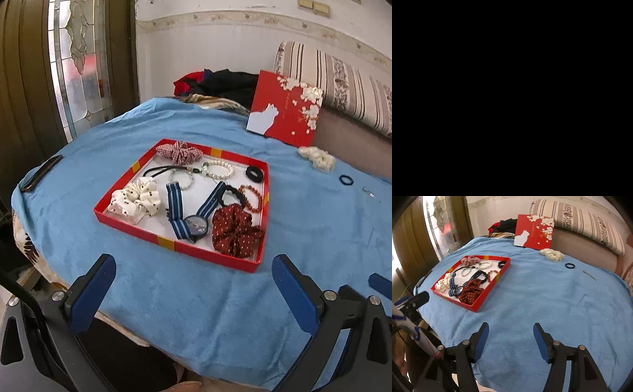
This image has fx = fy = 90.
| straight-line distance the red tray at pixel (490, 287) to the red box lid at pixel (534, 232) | 448 mm |
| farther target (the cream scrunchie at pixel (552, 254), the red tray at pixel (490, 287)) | the cream scrunchie |
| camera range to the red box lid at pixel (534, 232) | 433 mm |
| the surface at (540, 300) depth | 249 mm |
